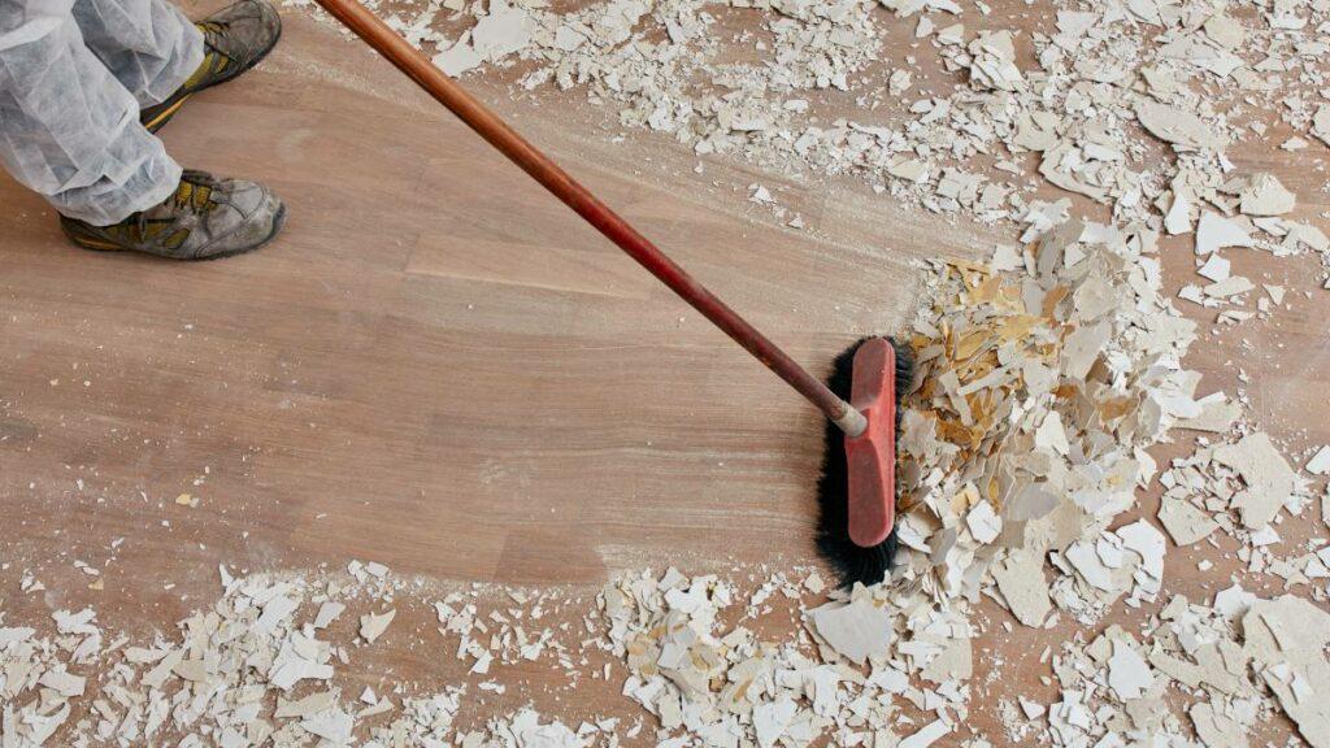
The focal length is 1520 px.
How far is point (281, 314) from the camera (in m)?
2.037
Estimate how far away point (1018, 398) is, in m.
1.824
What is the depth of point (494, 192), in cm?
213.3
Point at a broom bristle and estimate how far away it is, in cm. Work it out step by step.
Location: (839, 485)
Edges: (844, 586), (866, 338)
Size in pixels = sqrt((866 - 844)**2 + (586 - 338)**2) = 249 px
Real size ~ 29.8 cm
Depth = focal length * real size / size in pixels = 1520 * 29.8 / 249 = 181.9 cm
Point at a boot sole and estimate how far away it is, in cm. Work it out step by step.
Location: (111, 247)
Edges: (73, 242), (283, 227)
Size in pixels = sqrt((283 - 73)**2 + (242 - 227)**2) = 211 px
Real size ~ 29.2 cm
Depth = focal length * real size / size in pixels = 1520 * 29.2 / 211 = 210.4 cm
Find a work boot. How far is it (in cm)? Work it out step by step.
Location: (192, 222)
Edges: (70, 238), (283, 209)
Size in pixels = sqrt((283 - 70)**2 + (238 - 209)**2) = 215 px
Real size ~ 29.4 cm
Depth = focal length * real size / size in pixels = 1520 * 29.4 / 215 = 207.9 cm
